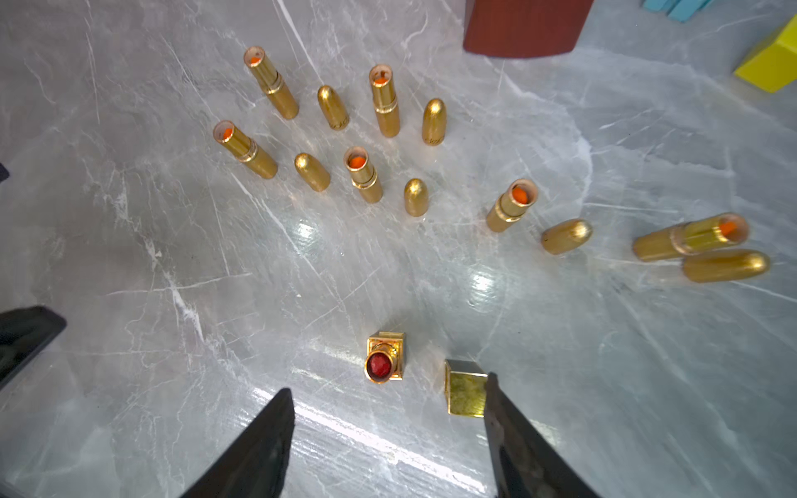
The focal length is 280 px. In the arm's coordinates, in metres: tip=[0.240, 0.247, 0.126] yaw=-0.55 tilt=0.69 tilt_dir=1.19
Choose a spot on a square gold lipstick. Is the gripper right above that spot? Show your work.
Square gold lipstick: at (385, 361)
Where the gripper would land: (412, 351)
Error right in the picture ≈ -0.012 m
Error up in the picture ≈ 0.001 m
Picture right, in the arm's axes = (cos(yaw), sin(yaw)) = (cos(-0.55), sin(-0.55)) = (0.853, -0.523)
Picture up, in the arm's axes = (-sin(yaw), cos(yaw)) = (0.523, 0.853)
Move = error right × picture right + error up × picture up = -0.012 × (0.853, -0.523) + 0.001 × (0.523, 0.853) = (-0.010, 0.007) m
Goal = tip + move = (0.240, 0.247) + (-0.010, 0.007) = (0.230, 0.254) m
Distance to move = √((-0.010)² + 0.007²) = 0.012 m
Lined up (within 0.02 m)? 0.012 < 0.02, so yes
